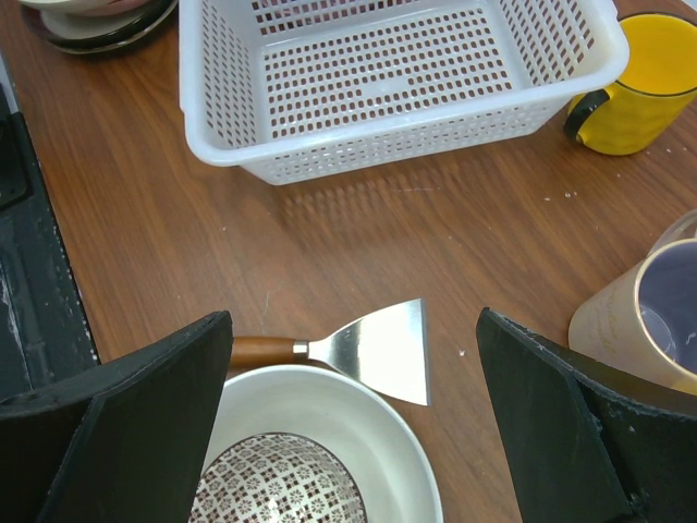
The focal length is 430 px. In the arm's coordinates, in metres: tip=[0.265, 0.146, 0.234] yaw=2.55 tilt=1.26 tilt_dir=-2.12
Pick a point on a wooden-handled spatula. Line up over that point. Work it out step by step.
Wooden-handled spatula: at (378, 349)
Going straight down, the gripper lands at: (385, 389)
Error right in the image ≈ -0.005 m
Error up in the image ≈ 0.033 m
Image right, in the arm's axes = (cos(yaw), sin(yaw)) = (cos(2.55), sin(2.55)) = (-0.830, 0.558)
Image up, in the arm's axes = (-sin(yaw), cos(yaw)) = (-0.558, -0.830)
Move = error right × image right + error up × image up = -0.005 × (-0.830, 0.558) + 0.033 × (-0.558, -0.830) = (-0.014, -0.030) m
Goal = tip + move = (0.265, 0.146) + (-0.014, -0.030) = (0.251, 0.116) m
Distance to move = √((-0.014)² + (-0.030)²) = 0.033 m
Lined up before the move (within 0.02 m)? 0.033 ≥ 0.02, so no
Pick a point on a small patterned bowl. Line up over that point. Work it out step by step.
Small patterned bowl: at (274, 476)
Going straight down, the gripper lands at: (385, 389)
Error right in the image ≈ -0.068 m
Error up in the image ≈ -0.062 m
Image right, in the arm's axes = (cos(yaw), sin(yaw)) = (cos(2.55), sin(2.55)) = (-0.830, 0.558)
Image up, in the arm's axes = (-sin(yaw), cos(yaw)) = (-0.558, -0.830)
Move = error right × image right + error up × image up = -0.068 × (-0.830, 0.558) + (-0.062) × (-0.558, -0.830) = (0.091, 0.014) m
Goal = tip + move = (0.265, 0.146) + (0.091, 0.014) = (0.356, 0.160) m
Distance to move = √(0.091² + 0.014²) = 0.092 m
Lined up before the move (within 0.02 m)? 0.092 ≥ 0.02, so no
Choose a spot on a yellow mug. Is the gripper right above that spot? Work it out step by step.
Yellow mug: at (618, 119)
Going straight down, the gripper lands at: (385, 389)
Error right in the image ≈ 0.201 m
Error up in the image ≈ 0.208 m
Image right, in the arm's axes = (cos(yaw), sin(yaw)) = (cos(2.55), sin(2.55)) = (-0.830, 0.558)
Image up, in the arm's axes = (-sin(yaw), cos(yaw)) = (-0.558, -0.830)
Move = error right × image right + error up × image up = 0.201 × (-0.830, 0.558) + 0.208 × (-0.558, -0.830) = (-0.283, -0.060) m
Goal = tip + move = (0.265, 0.146) + (-0.283, -0.060) = (-0.018, 0.086) m
Distance to move = √((-0.283)² + (-0.060)²) = 0.289 m
Lined up (within 0.02 m)? 0.289 ≥ 0.02, so no
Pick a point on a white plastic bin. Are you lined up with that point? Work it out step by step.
White plastic bin: at (303, 89)
Going straight down, the gripper lands at: (385, 389)
Error right in the image ≈ -0.082 m
Error up in the image ≈ 0.316 m
Image right, in the arm's axes = (cos(yaw), sin(yaw)) = (cos(2.55), sin(2.55)) = (-0.830, 0.558)
Image up, in the arm's axes = (-sin(yaw), cos(yaw)) = (-0.558, -0.830)
Move = error right × image right + error up × image up = -0.082 × (-0.830, 0.558) + 0.316 × (-0.558, -0.830) = (-0.108, -0.308) m
Goal = tip + move = (0.265, 0.146) + (-0.108, -0.308) = (0.157, -0.162) m
Distance to move = √((-0.108)² + (-0.308)²) = 0.326 m
Lined up (within 0.02 m)? 0.326 ≥ 0.02, so no
